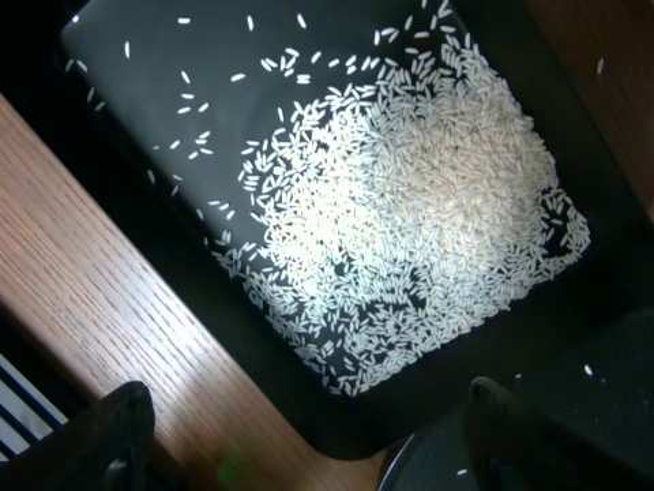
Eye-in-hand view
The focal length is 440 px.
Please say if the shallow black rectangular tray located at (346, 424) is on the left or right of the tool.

right

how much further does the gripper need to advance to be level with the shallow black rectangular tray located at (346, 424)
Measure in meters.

0.108

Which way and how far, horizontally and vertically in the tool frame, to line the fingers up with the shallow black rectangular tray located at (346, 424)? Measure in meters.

right 0.023 and down 0.126

